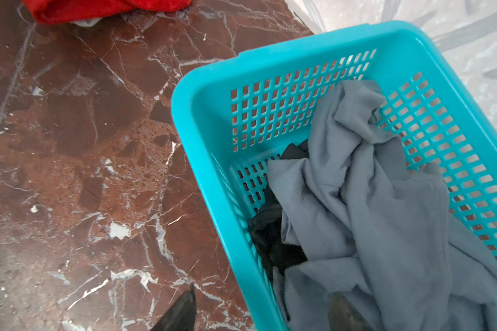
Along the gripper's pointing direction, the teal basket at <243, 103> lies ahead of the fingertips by 14.0 cm.
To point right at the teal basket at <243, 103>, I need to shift 1.3 cm left and 6.2 cm up.
